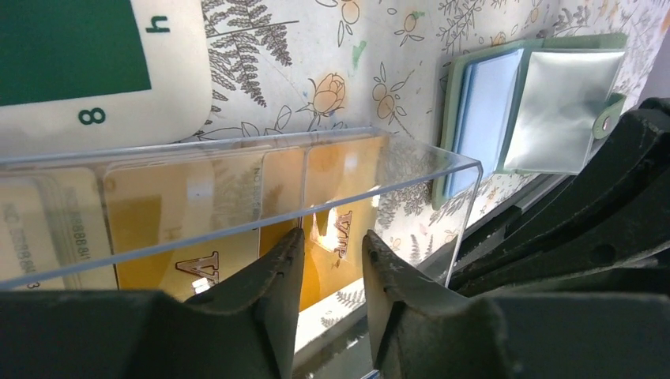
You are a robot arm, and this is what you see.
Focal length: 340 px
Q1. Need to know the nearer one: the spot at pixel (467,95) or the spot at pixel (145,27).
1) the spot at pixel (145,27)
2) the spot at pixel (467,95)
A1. 1

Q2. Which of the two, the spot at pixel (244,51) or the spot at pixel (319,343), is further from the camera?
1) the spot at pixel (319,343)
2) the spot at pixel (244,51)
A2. 1

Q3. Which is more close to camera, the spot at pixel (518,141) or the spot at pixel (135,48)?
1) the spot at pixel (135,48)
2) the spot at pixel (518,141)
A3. 1

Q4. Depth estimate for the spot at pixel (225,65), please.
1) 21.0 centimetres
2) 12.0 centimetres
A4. 2

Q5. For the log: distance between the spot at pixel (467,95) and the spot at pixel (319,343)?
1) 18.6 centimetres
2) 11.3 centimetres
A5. 1

